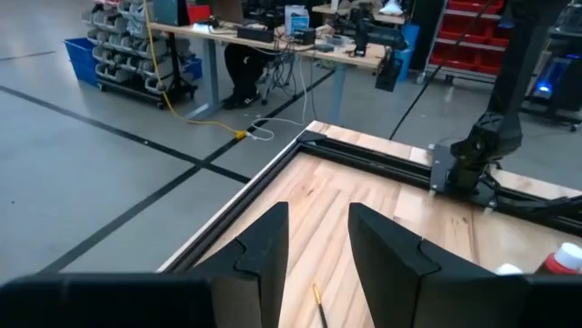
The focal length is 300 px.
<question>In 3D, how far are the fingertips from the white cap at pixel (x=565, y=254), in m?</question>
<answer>0.448</answer>
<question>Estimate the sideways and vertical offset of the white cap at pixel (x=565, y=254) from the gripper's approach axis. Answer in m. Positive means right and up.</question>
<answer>[0.343, -0.182]</answer>
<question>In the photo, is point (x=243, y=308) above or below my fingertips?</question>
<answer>below</answer>
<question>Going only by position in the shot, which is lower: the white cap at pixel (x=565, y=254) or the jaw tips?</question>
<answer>the white cap at pixel (x=565, y=254)</answer>
